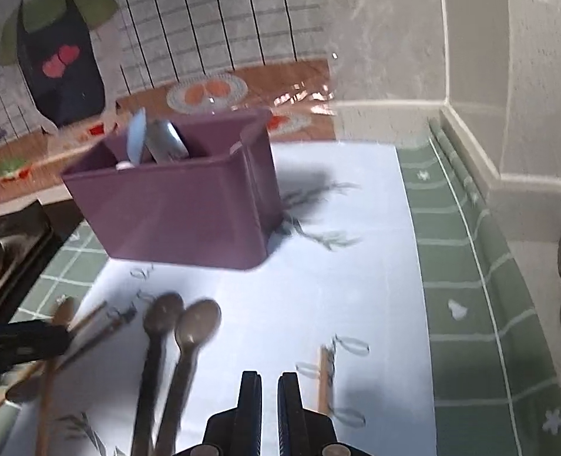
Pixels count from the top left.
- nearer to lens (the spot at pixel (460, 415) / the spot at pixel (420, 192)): The spot at pixel (460, 415).
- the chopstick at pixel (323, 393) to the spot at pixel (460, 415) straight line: 8.3cm.
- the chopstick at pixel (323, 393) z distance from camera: 19.5cm.
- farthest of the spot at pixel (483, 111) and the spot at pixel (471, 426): The spot at pixel (483, 111).
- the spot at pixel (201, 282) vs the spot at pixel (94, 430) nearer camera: The spot at pixel (94, 430).
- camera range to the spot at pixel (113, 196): 28.1cm.
